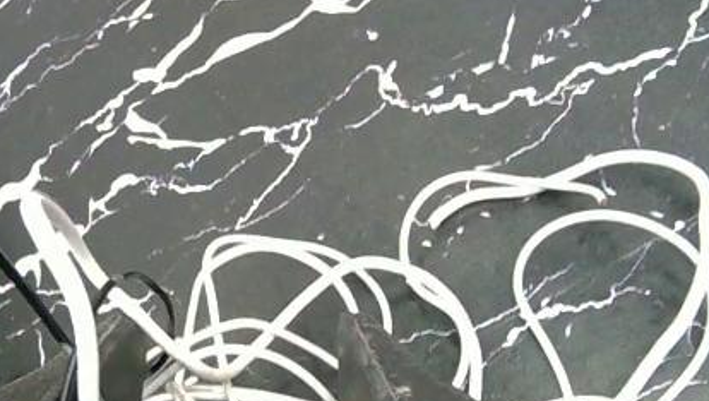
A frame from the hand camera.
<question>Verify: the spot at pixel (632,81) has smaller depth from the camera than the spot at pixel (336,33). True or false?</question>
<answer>true</answer>
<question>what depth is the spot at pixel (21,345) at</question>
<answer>21.5 cm</answer>
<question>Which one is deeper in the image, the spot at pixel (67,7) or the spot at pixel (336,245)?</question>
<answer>the spot at pixel (67,7)</answer>
